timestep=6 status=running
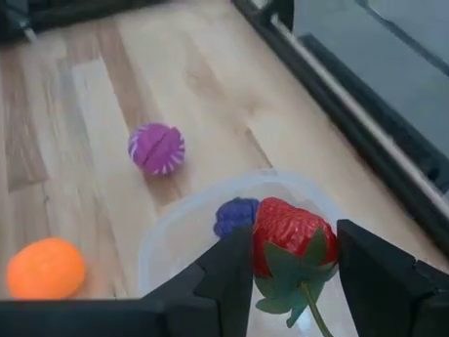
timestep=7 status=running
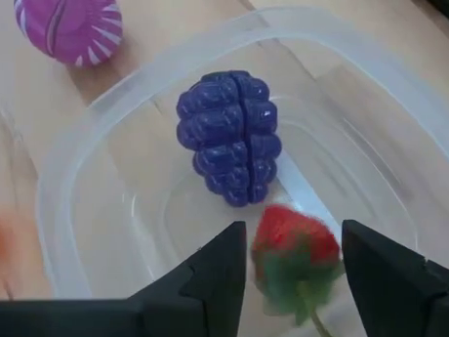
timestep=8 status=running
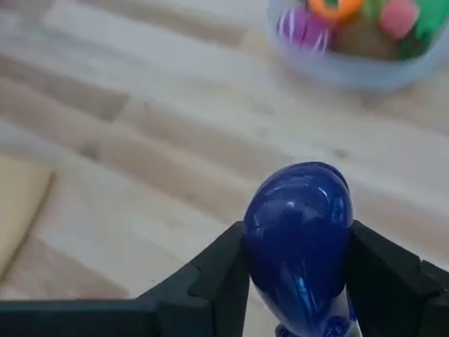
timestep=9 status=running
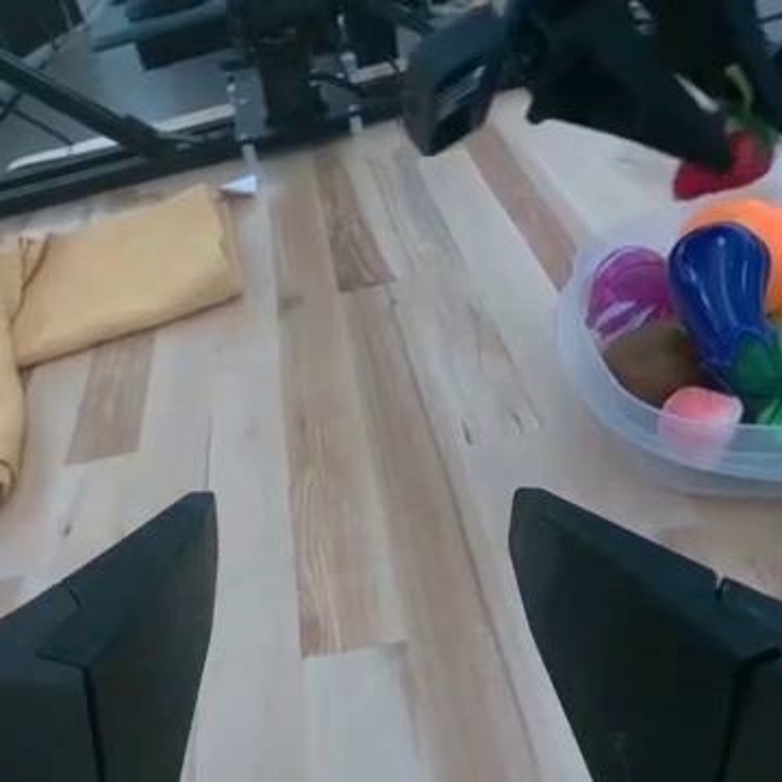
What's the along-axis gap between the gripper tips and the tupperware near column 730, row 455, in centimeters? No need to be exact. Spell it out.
Fourteen centimetres.
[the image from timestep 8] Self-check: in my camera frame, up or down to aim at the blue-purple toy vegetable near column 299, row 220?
Up.
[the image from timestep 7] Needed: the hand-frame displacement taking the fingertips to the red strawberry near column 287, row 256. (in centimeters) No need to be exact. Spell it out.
Left zero centimetres / down zero centimetres / back one centimetre.
